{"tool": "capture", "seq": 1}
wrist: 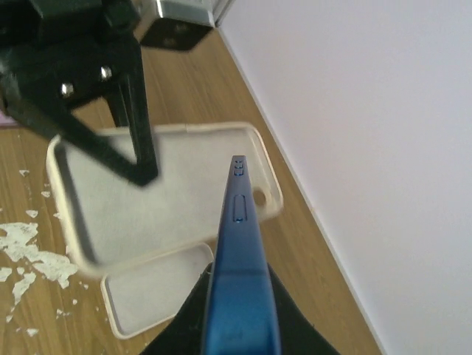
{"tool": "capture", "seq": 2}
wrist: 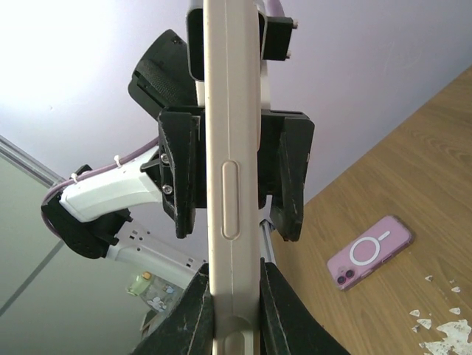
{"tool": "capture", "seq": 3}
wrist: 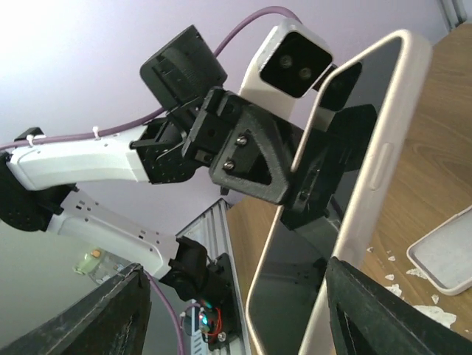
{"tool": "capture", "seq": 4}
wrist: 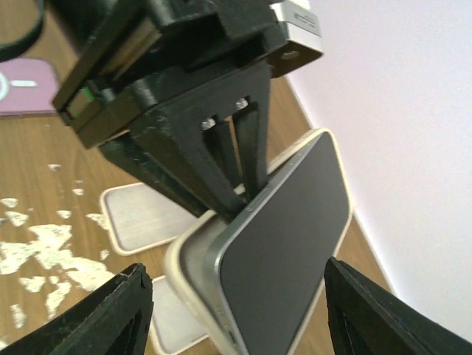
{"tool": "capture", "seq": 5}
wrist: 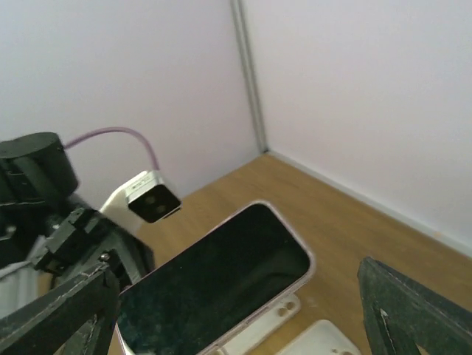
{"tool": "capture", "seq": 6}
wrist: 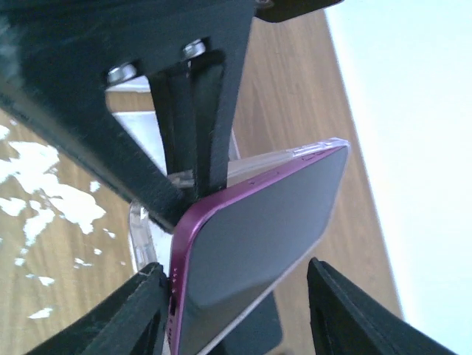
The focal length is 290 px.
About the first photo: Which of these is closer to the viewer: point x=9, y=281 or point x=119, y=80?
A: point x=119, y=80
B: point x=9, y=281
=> A
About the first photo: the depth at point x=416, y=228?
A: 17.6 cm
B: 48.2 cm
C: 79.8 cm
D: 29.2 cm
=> B
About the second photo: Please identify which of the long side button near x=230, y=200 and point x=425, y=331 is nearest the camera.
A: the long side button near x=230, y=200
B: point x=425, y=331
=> A
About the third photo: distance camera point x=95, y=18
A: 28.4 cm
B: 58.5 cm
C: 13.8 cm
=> B
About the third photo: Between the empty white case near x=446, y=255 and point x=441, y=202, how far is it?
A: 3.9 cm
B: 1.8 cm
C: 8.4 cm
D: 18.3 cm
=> C
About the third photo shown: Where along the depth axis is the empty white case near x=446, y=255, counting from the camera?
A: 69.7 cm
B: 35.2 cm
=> B
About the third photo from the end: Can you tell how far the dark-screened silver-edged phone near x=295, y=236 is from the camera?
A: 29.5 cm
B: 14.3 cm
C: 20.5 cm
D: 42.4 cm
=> B
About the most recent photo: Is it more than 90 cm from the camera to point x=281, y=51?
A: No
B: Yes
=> A
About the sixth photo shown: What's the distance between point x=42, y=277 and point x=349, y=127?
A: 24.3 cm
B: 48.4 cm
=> B
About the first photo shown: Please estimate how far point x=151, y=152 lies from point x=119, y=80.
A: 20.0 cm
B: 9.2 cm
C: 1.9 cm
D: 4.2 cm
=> D
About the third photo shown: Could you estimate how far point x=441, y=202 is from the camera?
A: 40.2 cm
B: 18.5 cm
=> A
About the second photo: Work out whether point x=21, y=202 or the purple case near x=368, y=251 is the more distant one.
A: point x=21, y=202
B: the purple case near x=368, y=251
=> A
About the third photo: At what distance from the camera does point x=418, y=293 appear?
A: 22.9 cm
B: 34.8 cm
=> B
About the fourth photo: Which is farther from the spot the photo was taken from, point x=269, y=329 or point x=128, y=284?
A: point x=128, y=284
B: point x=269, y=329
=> B
